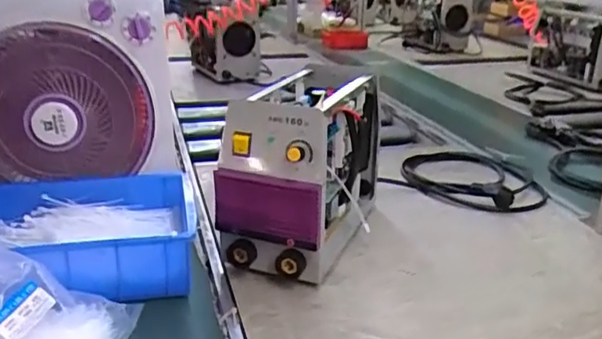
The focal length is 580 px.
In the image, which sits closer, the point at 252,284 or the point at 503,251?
the point at 252,284

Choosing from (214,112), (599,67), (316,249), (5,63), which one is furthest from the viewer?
(599,67)

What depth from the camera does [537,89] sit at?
1.896m

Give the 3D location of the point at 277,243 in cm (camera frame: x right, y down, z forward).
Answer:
(-3.1, 9.6, 75.5)

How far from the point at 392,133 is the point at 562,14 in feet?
3.084

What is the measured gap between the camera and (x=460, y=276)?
84.0 cm

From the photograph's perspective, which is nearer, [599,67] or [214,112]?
[214,112]

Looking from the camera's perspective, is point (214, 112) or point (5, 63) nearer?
point (5, 63)

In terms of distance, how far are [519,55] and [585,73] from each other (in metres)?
0.815

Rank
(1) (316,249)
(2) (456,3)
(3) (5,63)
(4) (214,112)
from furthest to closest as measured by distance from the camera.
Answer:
(2) (456,3) > (4) (214,112) > (3) (5,63) > (1) (316,249)

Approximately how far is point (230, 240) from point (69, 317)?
25.4 centimetres

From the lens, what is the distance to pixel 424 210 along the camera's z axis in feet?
3.289

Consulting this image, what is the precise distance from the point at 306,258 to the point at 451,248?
0.948ft

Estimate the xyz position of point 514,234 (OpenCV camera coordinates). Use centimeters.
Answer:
(34.7, 10.6, 94.2)

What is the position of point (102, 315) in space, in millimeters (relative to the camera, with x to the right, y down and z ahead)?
(-213, 157, 623)

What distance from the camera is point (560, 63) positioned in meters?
2.198

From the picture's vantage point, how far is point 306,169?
2.426 feet

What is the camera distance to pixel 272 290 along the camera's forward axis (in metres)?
0.763

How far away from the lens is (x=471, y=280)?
2.708 feet

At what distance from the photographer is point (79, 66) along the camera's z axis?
0.814 m

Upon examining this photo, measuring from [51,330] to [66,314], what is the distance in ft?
0.117

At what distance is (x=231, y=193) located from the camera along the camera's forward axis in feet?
2.392

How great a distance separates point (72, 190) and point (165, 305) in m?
0.238
